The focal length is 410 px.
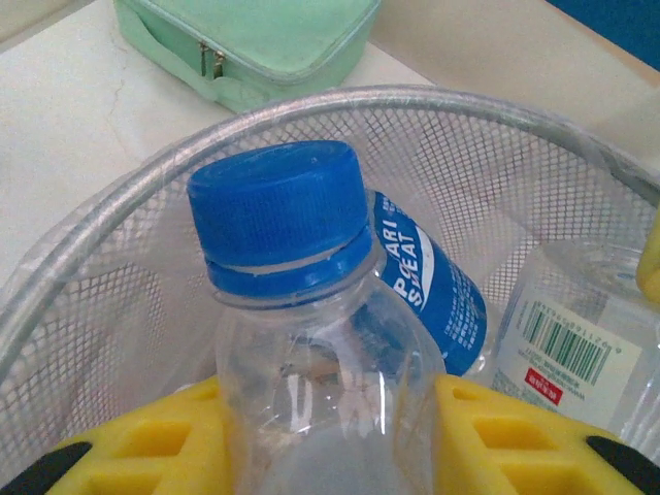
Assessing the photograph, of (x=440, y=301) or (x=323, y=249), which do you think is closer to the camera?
(x=323, y=249)

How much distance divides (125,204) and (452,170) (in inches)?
4.98

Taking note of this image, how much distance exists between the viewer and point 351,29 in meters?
0.44

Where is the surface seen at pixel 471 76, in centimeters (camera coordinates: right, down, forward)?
(20.7, -24.9, 59.0)

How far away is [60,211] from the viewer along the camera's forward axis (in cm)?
38.1

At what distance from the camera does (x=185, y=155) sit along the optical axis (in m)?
0.12

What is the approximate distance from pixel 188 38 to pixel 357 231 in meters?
0.40

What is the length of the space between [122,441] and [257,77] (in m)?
0.39

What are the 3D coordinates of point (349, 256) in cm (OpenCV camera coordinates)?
(0.3, 0.2, 7.5)

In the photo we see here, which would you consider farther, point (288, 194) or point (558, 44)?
point (558, 44)

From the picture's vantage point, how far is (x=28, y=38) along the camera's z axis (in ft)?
1.47

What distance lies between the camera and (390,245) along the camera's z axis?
0.15 meters

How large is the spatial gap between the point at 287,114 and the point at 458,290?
0.305 feet

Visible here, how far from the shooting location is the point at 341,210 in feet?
0.24

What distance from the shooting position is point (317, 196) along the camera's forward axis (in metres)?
0.07

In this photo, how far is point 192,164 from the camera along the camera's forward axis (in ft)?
0.39
